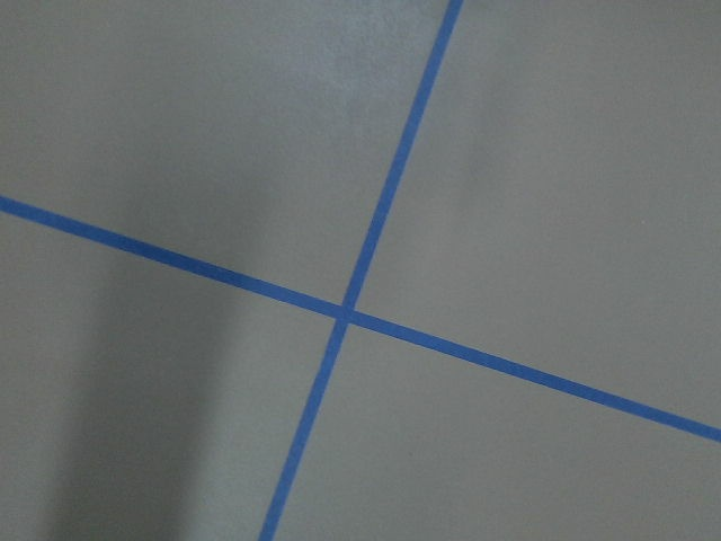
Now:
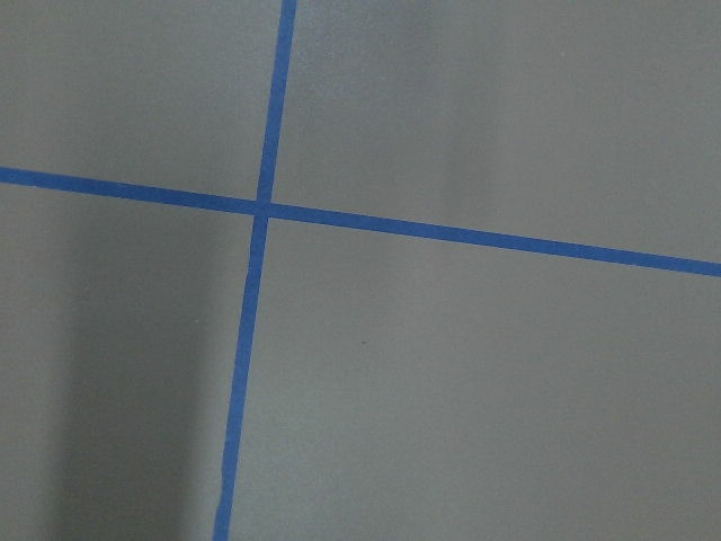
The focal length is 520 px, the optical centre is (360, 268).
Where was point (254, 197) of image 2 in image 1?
[339, 302]
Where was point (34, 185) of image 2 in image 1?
[142, 256]
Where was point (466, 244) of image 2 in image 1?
[522, 380]
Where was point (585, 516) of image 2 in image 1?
out of view
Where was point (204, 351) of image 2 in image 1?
[265, 438]
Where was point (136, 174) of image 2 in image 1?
[238, 262]
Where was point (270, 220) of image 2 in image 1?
[350, 325]
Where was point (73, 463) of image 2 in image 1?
[122, 523]
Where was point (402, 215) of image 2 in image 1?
[470, 344]
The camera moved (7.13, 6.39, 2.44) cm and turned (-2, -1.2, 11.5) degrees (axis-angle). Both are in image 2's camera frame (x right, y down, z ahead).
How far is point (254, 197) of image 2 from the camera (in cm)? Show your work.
Match in image 1: (339, 302)
Lens distortion: small
Corrected for the turn = (339, 302) rotated by (2, 1.2, -11.5) degrees = (355, 286)
Parallax in x = 355 - 254 = 101 px
Pixels from centre = 355 - 360 = -5 px
Depth = (focal length · move right - pixels from centre · move ahead) / parallax = (520 · 7.13 - (-5) · 2.44) / 101 = (3707.6 - (-12.2)) / 101 = 3719.8 / 101 = 36.8 cm
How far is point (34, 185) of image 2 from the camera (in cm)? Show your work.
Match in image 1: (142, 256)
Lens distortion: small
Corrected for the turn = (142, 256) rotated by (2, 1.2, -11.5) degrees = (155, 280)
Parallax in x = 155 - 34 = 121 px
Pixels from centre = 155 - 360 = -205 px
Depth = (focal length · move right - pixels from centre · move ahead) / parallax = (520 · 7.13 - (-205) · 2.44) / 121 = (3707.6 - (-500.2)) / 121 = 4207.8 / 121 = 34.8 cm
